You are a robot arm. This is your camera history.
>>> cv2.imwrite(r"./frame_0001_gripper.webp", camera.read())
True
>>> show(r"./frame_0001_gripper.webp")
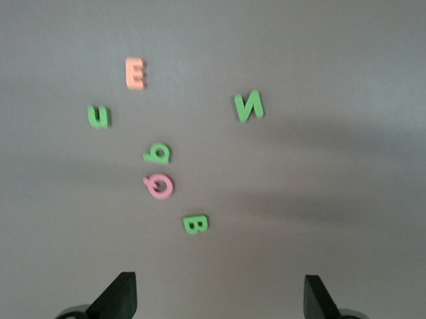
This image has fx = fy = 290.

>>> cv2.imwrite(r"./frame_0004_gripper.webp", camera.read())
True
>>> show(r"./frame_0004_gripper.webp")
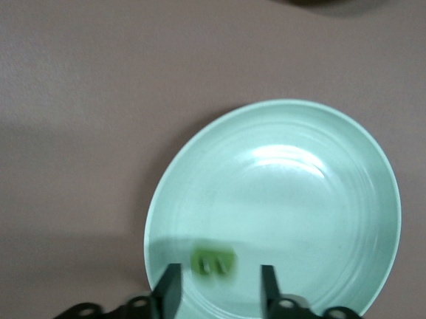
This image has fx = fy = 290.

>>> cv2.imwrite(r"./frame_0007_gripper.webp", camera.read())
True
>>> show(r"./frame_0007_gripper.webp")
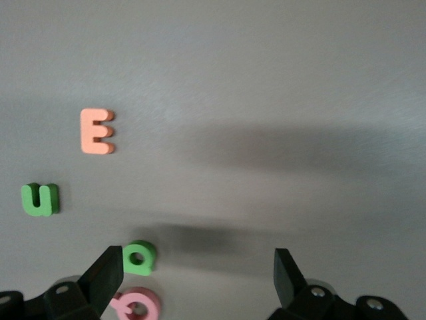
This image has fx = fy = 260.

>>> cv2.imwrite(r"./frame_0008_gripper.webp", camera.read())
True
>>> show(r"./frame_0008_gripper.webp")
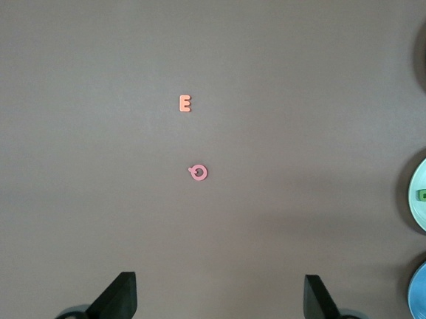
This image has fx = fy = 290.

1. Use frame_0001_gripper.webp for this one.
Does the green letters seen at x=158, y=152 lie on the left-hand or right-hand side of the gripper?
left
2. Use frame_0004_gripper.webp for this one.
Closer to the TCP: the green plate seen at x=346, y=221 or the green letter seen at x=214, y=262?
the green letter
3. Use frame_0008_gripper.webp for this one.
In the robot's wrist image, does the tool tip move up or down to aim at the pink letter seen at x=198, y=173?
up
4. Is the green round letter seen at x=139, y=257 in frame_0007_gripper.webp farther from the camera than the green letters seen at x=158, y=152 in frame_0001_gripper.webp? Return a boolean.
false
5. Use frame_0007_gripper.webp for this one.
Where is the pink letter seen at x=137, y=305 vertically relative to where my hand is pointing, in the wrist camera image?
0.056 m down
